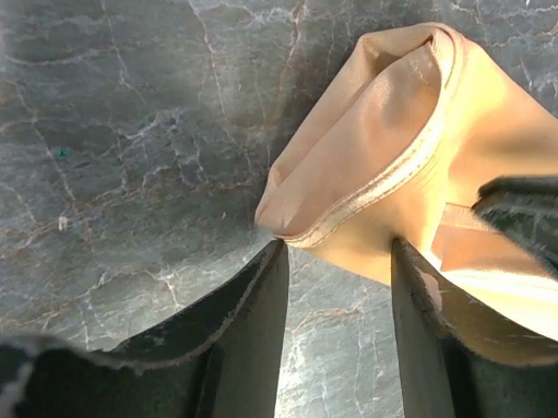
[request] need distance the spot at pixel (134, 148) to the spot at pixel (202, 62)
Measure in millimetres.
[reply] 29 mm
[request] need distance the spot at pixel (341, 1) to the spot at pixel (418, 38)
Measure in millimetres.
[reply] 26 mm
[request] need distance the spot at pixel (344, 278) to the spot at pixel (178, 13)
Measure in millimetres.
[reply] 111 mm
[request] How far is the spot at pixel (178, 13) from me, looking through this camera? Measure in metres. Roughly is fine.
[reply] 0.12 m
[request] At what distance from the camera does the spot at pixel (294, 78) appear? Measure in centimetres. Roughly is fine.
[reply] 14 cm
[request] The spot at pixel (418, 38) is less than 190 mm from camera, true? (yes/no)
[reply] Yes
